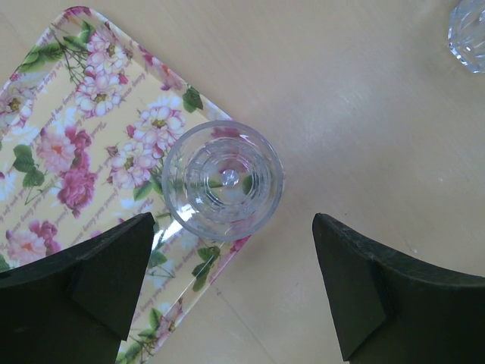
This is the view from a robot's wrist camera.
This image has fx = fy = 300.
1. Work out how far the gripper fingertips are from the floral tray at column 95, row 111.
6.1 inches
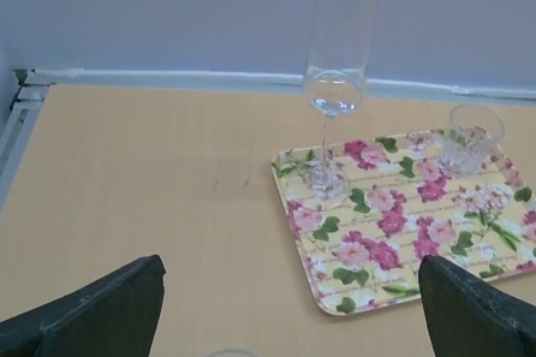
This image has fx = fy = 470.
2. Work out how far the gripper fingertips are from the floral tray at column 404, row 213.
15.7 inches
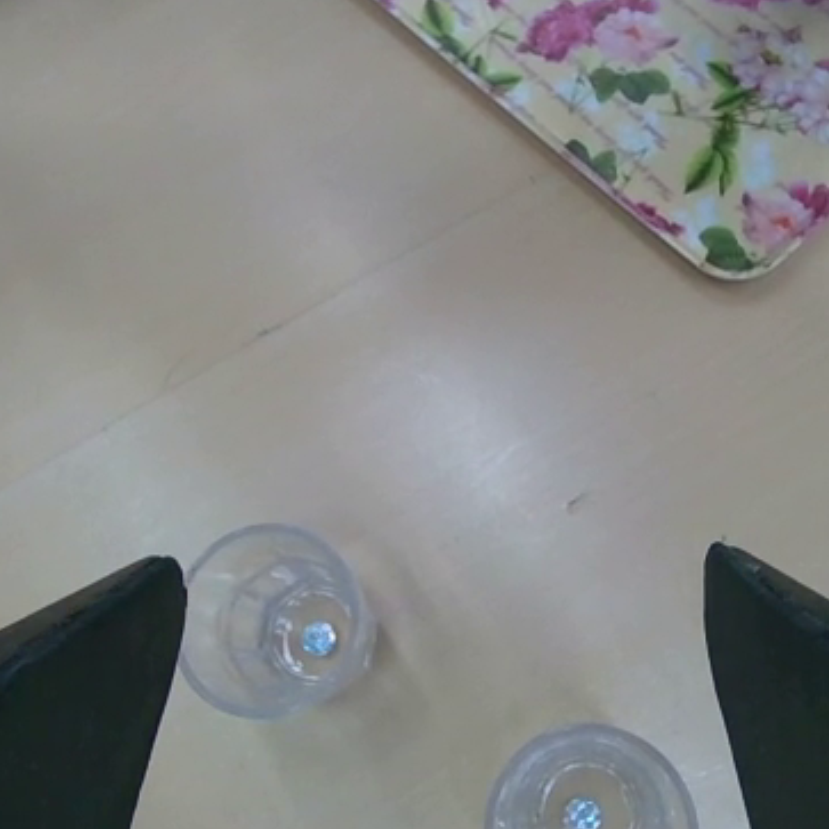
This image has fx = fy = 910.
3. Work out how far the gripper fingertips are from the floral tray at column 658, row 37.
14.2 inches
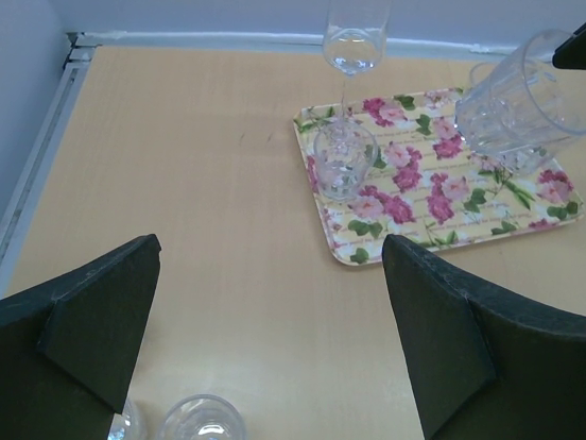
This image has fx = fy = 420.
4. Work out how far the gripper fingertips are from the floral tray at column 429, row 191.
14.4 inches
